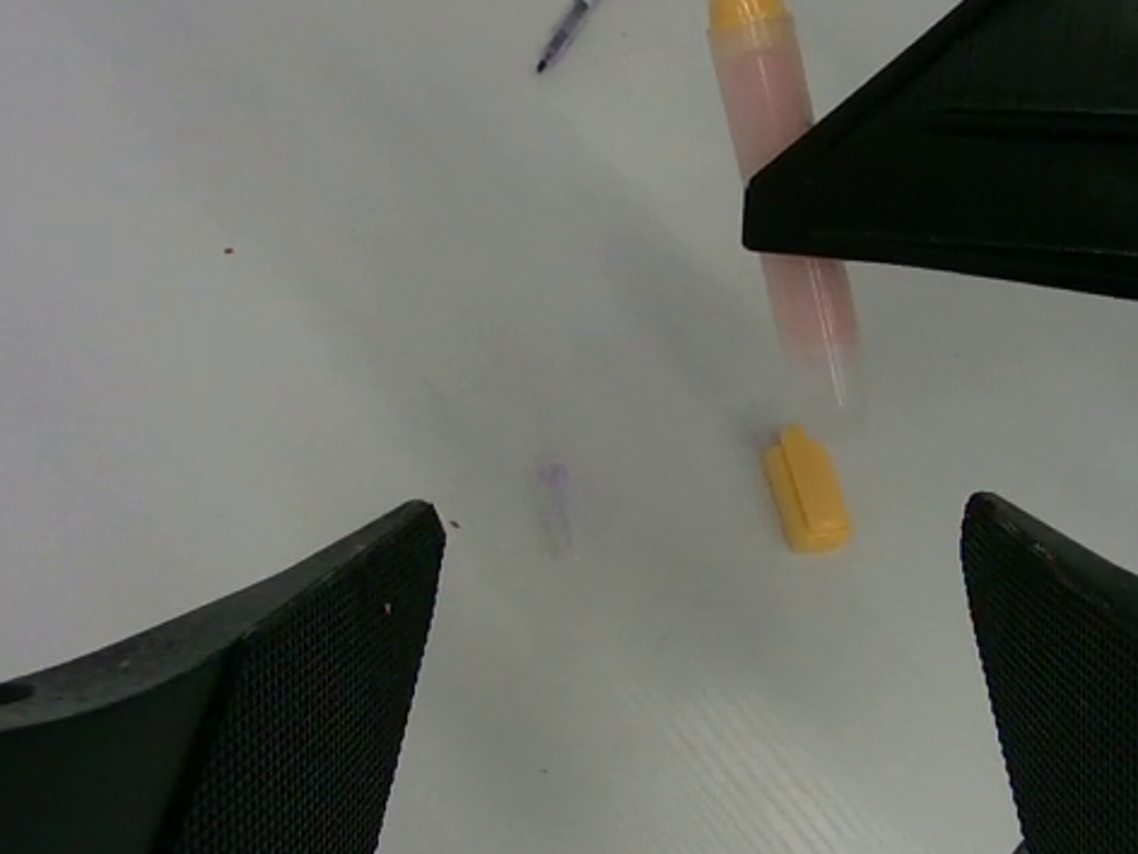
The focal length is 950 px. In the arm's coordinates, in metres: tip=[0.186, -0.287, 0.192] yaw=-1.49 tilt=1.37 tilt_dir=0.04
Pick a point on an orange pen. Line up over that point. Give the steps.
Orange pen: at (755, 56)
Going straight down, the gripper lands at: (589, 715)
Offset right in the picture: about 0.005 m
Offset up in the picture: about 0.071 m
Picture right, in the arm's axes = (cos(yaw), sin(yaw)) = (cos(-1.49), sin(-1.49)) = (0.081, -0.997)
Picture up, in the arm's axes = (-sin(yaw), cos(yaw)) = (0.997, 0.081)
Move = offset right * picture right + offset up * picture up = 0.005 * (0.081, -0.997) + 0.071 * (0.997, 0.081) = (0.071, 0.001) m
Target = tip + move = (0.186, -0.287) + (0.071, 0.001) = (0.257, -0.286) m
Length of the move = sqrt(0.071^2 + 0.001^2) = 0.071 m
Lined up already (within 0.02 m)? 0.071 >= 0.02, so no
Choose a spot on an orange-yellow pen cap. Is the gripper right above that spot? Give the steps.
Orange-yellow pen cap: at (804, 486)
Going straight down, the gripper lands at: (589, 715)
Offset right in the picture: about 0.072 m
Offset up in the picture: about 0.078 m
Picture right, in the arm's axes = (cos(yaw), sin(yaw)) = (cos(-1.49), sin(-1.49)) = (0.081, -0.997)
Picture up, in the arm's axes = (-sin(yaw), cos(yaw)) = (0.997, 0.081)
Move = offset right * picture right + offset up * picture up = 0.072 * (0.081, -0.997) + 0.078 * (0.997, 0.081) = (0.084, -0.065) m
Target = tip + move = (0.186, -0.287) + (0.084, -0.065) = (0.270, -0.352) m
Length of the move = sqrt(0.084^2 + (-0.065)^2) = 0.106 m
Lined up (within 0.02 m)? 0.106 >= 0.02, so no
